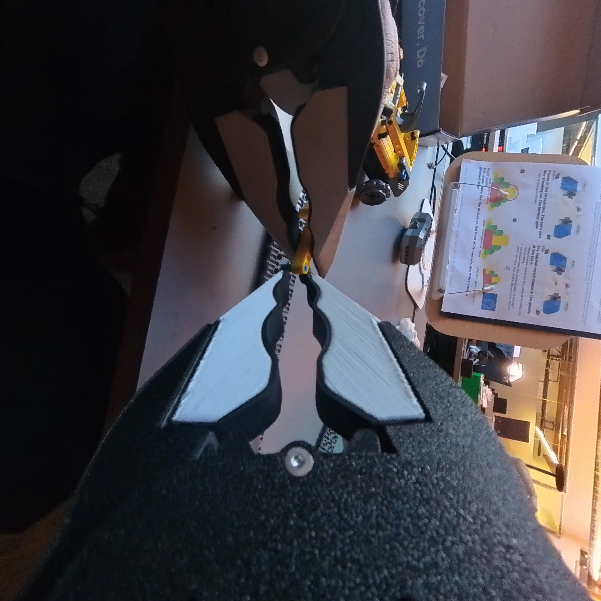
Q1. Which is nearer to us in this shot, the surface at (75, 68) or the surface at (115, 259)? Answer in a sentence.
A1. Weighing the surface at (75, 68) against the surface at (115, 259) for camera distance, the nearer is the surface at (75, 68).

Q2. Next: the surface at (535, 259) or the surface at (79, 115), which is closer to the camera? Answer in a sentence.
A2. In the comparison between the surface at (535, 259) and the surface at (79, 115), the closer to the camera is the surface at (79, 115).

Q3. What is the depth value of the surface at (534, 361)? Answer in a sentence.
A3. The range from the camera to the surface at (534, 361) is 442.7 cm.

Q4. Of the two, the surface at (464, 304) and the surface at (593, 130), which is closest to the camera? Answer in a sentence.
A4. Out of the surface at (464, 304) and the surface at (593, 130), closest to the camera is the surface at (464, 304).

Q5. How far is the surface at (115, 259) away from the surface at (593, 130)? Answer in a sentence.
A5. A string stretched from the surface at (115, 259) to the surface at (593, 130) would measure 803.9 cm.

